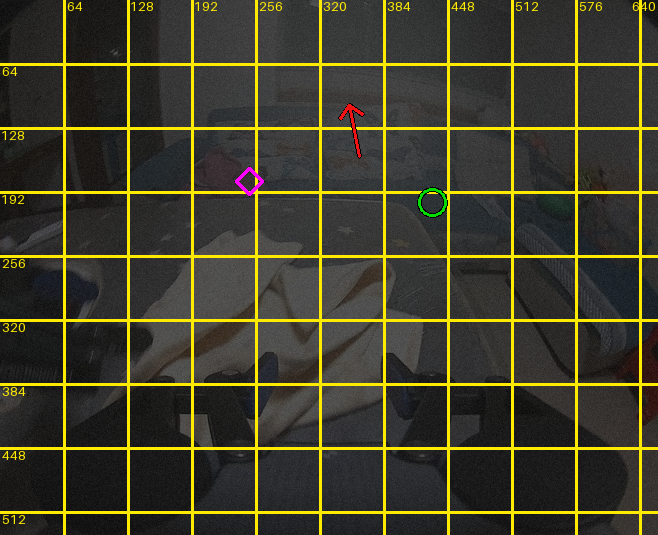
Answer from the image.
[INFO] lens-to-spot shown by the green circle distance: 1.47 meters.
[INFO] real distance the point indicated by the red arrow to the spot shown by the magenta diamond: 1.03 meters.
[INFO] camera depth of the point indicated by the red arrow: 1.83 meters.
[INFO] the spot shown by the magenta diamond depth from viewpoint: 1.33 meters.
